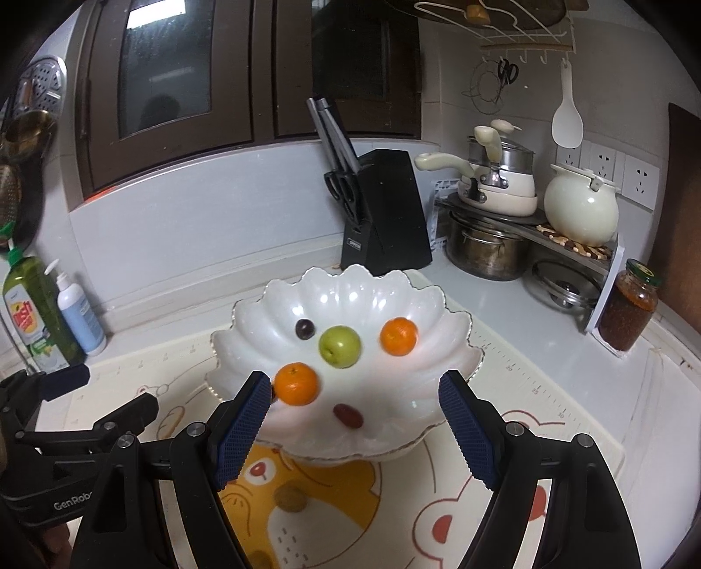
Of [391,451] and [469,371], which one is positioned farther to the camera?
[469,371]

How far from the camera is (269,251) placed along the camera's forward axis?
0.485 meters

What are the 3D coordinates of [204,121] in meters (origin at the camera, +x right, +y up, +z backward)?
(-0.273, 0.327, -0.353)

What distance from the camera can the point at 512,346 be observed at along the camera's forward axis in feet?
1.112

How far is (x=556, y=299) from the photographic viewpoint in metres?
0.426

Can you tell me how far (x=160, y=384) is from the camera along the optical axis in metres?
0.285

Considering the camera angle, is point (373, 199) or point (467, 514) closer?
point (467, 514)

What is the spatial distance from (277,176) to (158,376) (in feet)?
1.230

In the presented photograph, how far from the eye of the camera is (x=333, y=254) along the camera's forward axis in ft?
1.772

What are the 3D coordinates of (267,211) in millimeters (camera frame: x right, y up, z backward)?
(-155, 160, -446)

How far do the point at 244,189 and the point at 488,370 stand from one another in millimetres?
464

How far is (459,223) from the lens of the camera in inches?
19.36

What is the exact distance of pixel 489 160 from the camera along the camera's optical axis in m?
0.408

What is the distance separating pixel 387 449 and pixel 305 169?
44.8 centimetres

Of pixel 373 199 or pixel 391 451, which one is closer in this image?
pixel 391 451

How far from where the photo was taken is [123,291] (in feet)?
1.190

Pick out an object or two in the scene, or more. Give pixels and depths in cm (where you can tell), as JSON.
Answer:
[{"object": "green apple", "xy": [340, 346], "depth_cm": 28.9}, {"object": "white scalloped bowl", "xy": [272, 301], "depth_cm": 35.5}, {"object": "brownish round fruit", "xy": [304, 329], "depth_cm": 34.5}, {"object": "red grape", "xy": [348, 416], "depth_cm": 24.2}, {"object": "cream kettle", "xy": [583, 209]}, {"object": "jar", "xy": [629, 306]}]

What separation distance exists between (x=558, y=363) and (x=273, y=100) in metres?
0.667
